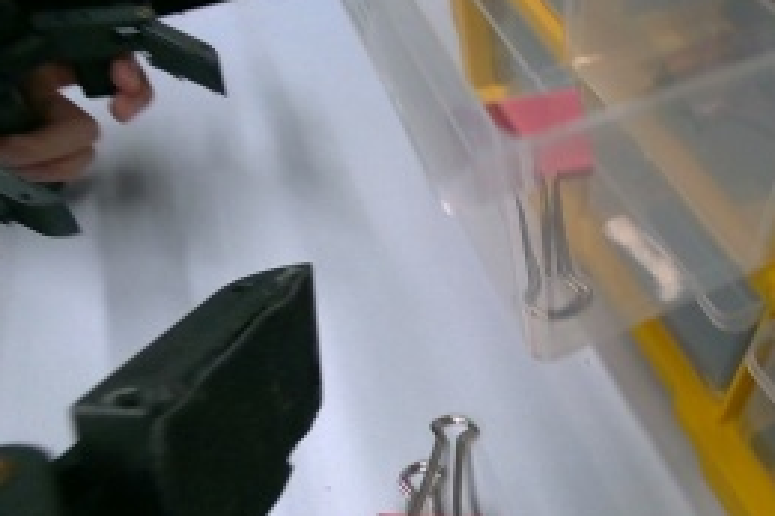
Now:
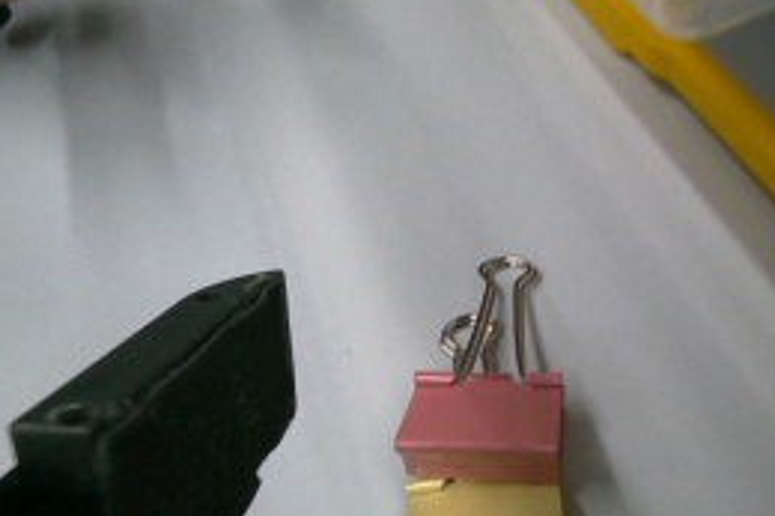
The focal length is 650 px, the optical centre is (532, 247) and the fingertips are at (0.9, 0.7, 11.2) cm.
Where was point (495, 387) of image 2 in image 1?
out of view
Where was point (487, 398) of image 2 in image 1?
out of view
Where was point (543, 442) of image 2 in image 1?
out of view
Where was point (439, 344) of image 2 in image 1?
[398, 487]
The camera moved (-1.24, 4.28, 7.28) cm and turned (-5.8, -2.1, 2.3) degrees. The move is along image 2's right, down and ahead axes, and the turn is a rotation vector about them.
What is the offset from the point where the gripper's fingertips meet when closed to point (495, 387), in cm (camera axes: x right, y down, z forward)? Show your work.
In image 1: out of view, so can't triangulate
Estimated depth ≈ 17.6 cm
Right of the camera = (x − centre x) × depth ÷ focal length = (495 − 532) × 17.6 ÷ 650 = -1.0 cm
Down from the camera = (y − centre y) × depth ÷ focal length = (387 − 247) × 17.6 ÷ 650 = 3.8 cm
From the fingertips = (right, down, depth) − fingertips = (-1.0, 3.8, 17.6) − (0.9, 0.7, 11.2) = (-1.9, 3.1, 6.4) cm
Would closing now pinch that exact spot? no
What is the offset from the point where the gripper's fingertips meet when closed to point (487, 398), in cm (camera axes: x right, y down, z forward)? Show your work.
In image 1: out of view, so can't triangulate
Estimated depth ≈ 17.3 cm
Right of the camera = (x − centre x) × depth ÷ focal length = (487 − 532) × 17.3 ÷ 650 = -1.2 cm
Down from the camera = (y − centre y) × depth ÷ focal length = (398 − 247) × 17.3 ÷ 650 = 4.0 cm
From the fingertips = (right, down, depth) − fingertips = (-1.2, 4.0, 17.3) − (0.9, 0.7, 11.2) = (-2.1, 3.3, 6.1) cm
Would closing now pinch that exact spot? no
